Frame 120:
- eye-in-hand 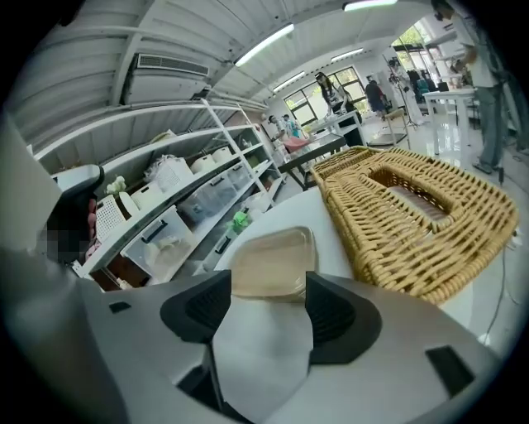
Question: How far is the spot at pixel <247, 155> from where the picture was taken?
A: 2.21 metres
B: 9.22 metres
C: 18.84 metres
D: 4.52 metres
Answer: A

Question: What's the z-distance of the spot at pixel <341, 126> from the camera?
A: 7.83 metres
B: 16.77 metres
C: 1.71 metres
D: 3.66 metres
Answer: C

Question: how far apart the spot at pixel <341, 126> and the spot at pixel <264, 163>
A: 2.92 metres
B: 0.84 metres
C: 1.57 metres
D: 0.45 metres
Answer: C

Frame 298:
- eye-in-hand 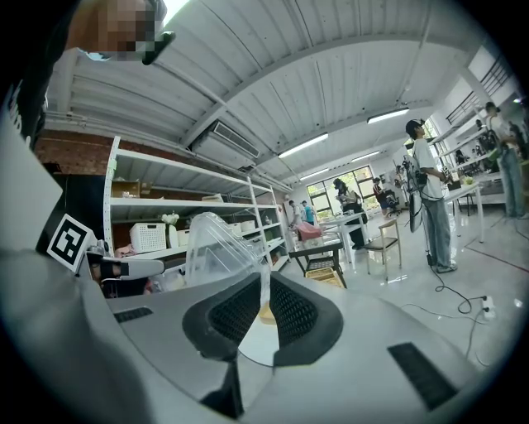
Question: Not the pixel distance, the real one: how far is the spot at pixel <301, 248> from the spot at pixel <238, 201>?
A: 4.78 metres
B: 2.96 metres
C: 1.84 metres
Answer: C

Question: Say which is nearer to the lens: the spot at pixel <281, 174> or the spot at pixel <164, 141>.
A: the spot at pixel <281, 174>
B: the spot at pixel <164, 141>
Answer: B

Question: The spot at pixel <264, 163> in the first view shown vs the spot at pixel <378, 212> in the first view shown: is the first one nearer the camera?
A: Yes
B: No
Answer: B

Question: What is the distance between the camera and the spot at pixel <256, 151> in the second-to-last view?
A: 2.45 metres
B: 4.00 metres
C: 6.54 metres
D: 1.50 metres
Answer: A

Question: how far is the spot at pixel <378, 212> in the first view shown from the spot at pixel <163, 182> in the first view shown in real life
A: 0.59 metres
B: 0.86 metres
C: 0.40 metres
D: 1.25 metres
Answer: D

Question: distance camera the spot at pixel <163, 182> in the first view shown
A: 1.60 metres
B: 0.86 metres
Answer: B

